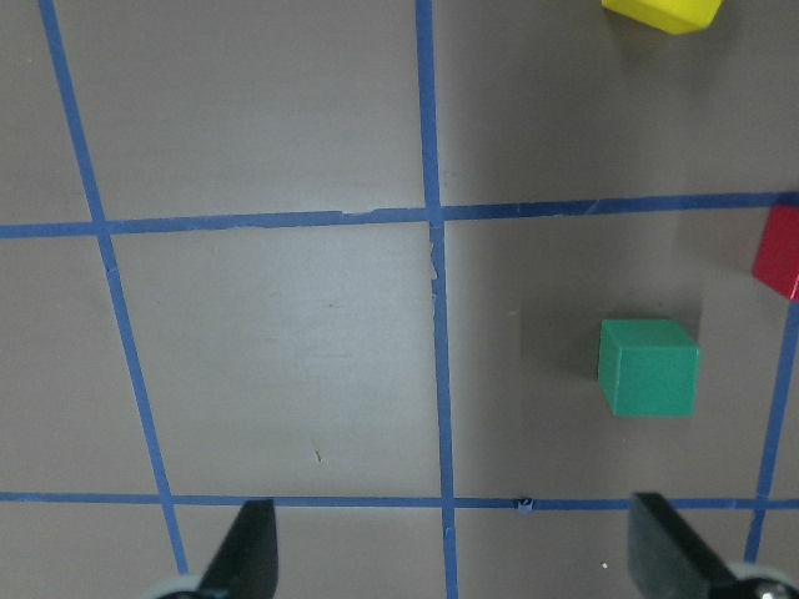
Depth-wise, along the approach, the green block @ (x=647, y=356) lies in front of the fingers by 0.201 meters.
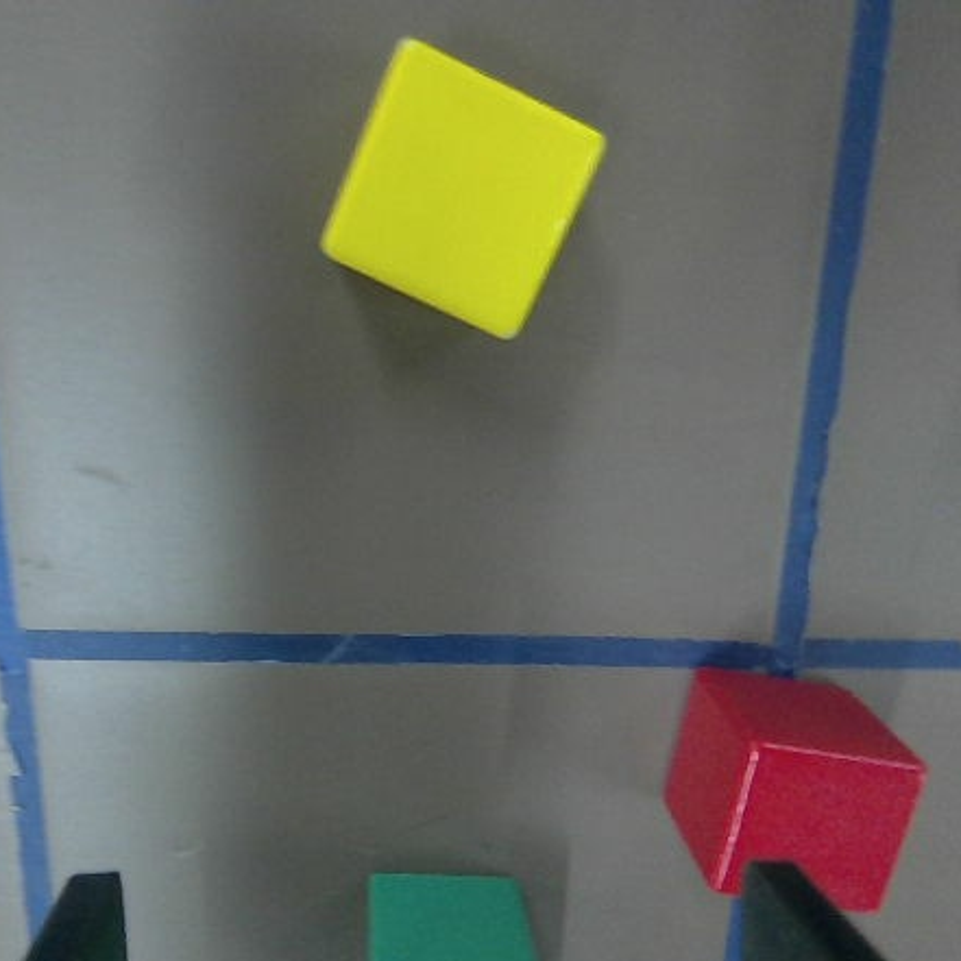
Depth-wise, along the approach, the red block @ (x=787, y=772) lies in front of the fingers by 0.111 meters.
